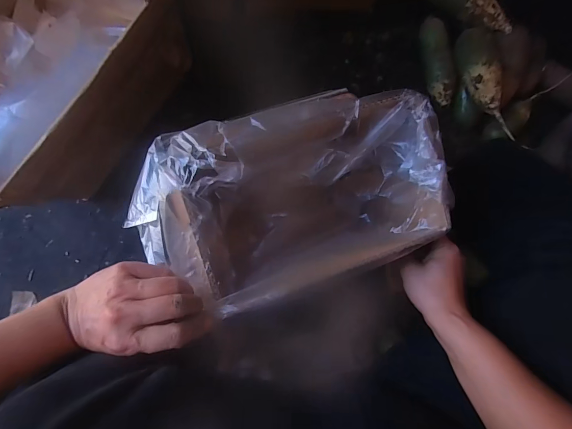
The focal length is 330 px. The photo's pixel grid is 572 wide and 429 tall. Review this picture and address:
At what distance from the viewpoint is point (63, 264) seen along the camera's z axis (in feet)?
1.953

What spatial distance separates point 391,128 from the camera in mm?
333

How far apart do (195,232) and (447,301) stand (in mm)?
258

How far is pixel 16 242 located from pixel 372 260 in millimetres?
621

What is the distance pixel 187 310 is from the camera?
0.904 ft

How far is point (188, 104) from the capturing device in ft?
2.154

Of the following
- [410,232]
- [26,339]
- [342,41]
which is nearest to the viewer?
[26,339]

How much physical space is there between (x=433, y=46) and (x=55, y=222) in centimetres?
80.7

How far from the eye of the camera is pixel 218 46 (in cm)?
61.6

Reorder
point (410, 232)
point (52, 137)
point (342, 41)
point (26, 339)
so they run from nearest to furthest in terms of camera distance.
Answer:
point (26, 339), point (410, 232), point (52, 137), point (342, 41)

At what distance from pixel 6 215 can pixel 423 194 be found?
0.675 metres

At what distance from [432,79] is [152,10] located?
0.545 metres

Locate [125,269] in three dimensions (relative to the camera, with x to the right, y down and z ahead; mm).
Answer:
(-133, 45, 272)

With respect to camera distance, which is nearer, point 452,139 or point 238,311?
point 238,311

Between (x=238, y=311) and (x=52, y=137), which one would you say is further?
(x=52, y=137)

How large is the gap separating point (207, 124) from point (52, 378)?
0.224 m

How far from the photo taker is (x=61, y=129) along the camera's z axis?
14.82 inches

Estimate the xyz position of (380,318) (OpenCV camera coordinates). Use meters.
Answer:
(0.124, 0.136, 0.432)

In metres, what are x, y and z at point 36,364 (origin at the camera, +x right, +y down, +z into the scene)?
(-0.203, 0.123, 0.269)

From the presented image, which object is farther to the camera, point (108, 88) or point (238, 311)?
point (108, 88)

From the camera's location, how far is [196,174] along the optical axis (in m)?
0.268

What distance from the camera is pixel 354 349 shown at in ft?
1.445

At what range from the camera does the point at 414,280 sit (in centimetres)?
35.9
